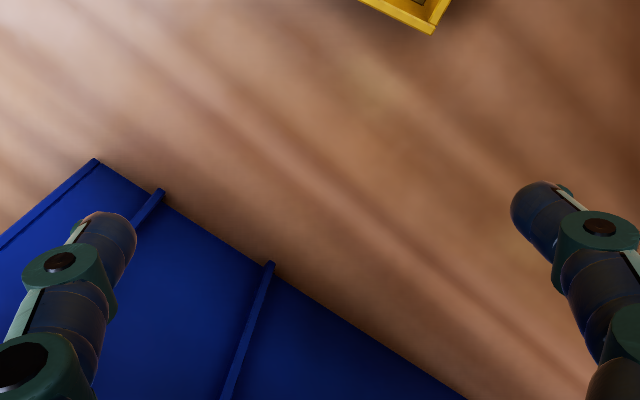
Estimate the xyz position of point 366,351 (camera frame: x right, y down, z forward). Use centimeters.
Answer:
(2.2, 7.3, 24.0)

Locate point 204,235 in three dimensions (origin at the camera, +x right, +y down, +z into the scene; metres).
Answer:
(-0.053, 0.016, 0.226)

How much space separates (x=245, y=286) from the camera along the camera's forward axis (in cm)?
22.0

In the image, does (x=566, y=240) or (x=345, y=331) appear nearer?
(x=566, y=240)

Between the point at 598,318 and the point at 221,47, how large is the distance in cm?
16.0

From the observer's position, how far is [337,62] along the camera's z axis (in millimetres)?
183

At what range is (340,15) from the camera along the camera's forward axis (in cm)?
17.4

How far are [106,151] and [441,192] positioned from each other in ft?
0.47

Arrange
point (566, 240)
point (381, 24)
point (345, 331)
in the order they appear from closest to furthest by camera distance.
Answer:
point (566, 240)
point (381, 24)
point (345, 331)

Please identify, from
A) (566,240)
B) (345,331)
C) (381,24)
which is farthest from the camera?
(345,331)

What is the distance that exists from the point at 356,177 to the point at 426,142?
1.25 inches

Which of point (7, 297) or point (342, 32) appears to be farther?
point (342, 32)

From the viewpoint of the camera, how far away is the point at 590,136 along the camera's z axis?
185 millimetres

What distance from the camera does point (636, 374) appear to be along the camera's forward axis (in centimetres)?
5.2

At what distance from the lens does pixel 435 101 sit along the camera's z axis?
0.609 feet

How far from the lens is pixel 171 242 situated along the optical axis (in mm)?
211

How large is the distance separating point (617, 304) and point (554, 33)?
0.442 ft

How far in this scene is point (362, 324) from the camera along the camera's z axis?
0.25 metres

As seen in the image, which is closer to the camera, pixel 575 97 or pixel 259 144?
pixel 575 97

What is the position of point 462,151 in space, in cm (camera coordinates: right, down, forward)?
(5.6, -1.9, 19.4)

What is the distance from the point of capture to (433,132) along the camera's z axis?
192 millimetres

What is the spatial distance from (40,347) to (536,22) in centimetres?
17.0

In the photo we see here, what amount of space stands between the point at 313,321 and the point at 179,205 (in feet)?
0.27
